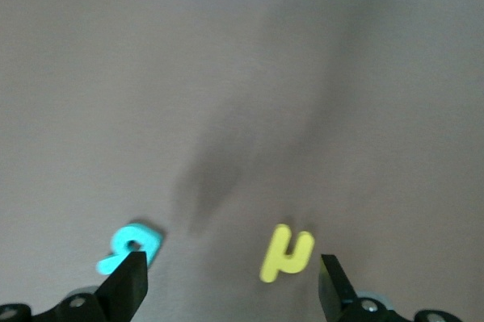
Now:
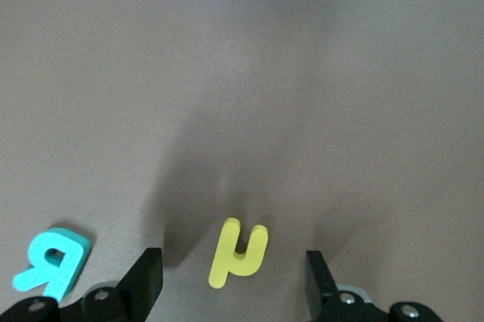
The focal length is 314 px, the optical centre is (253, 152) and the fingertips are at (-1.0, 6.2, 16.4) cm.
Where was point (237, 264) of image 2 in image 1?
[285, 262]
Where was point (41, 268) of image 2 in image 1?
[122, 256]
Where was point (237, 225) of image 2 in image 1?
[287, 230]
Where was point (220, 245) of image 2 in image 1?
[271, 246]
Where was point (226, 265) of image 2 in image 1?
[276, 263]
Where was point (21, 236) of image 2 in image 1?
[105, 228]
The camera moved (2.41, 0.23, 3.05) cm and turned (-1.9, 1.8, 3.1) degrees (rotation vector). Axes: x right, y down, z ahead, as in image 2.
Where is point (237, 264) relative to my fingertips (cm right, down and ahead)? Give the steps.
In image 1: (285, 262)
Lens distortion: small
Corrected for the turn = (285, 262) rotated by (1.9, -1.8, -3.1) degrees = (280, 249)
Shift in x = 280 - 237 = 43 px
Pixels from centre = 280 - 253 = 27 px
Depth = (focal length * move right - pixels from centre * move ahead) / shift = (314 * 2.41 - 27 * 3.05) / 43 = (756.74 - 82.35) / 43 = 674.39 / 43 = 15.7 cm
Right of the camera = (x - centre x) * depth / focal length = (237 - 253) * 15.7 / 314 = -0.8 cm
Down from the camera = (y - centre y) * depth / focal length = (264 - 152) * 15.7 / 314 = 5.6 cm
From the fingertips = (right, down, depth) - fingertips = (-0.8, 5.6, 15.7) - (-1.0, 6.2, 16.4) = (0.2, -0.6, -0.7) cm
Between the fingers? yes
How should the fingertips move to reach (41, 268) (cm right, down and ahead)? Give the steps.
In image 1: (122, 256)
Lens distortion: small
Corrected for the turn = (122, 256) rotated by (1.9, -1.8, -3.1) degrees = (117, 253)
Shift in x = 117 - 41 = 76 px
Pixels from centre = 117 - 253 = -136 px
Depth = (focal length * move right - pixels from centre * move ahead) / shift = (314 * 2.41 - (-136) * 3.05) / 76 = (756.74 - (-414.8)) / 76 = 1171.54 / 76 = 15.4 cm
Right of the camera = (x - centre x) * depth / focal length = (41 - 253) * 15.4 / 314 = -10.4 cm
Down from the camera = (y - centre y) * depth / focal length = (268 - 152) * 15.4 / 314 = 5.7 cm
From the fingertips = (right, down, depth) - fingertips = (-10.4, 5.7, 15.4) - (-1.0, 6.2, 16.4) = (-9.4, -0.5, -1.0) cm
Between the fingers? no
